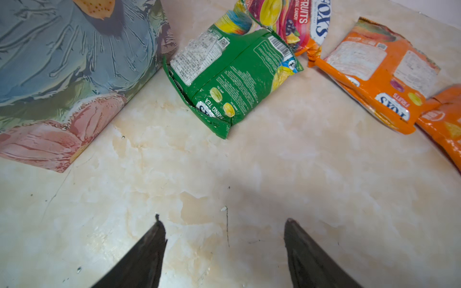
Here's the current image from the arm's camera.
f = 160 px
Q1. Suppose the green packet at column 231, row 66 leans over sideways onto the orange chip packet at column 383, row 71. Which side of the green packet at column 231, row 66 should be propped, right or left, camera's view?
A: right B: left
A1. A: right

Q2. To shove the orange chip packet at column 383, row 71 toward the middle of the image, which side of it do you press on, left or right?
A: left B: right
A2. B: right

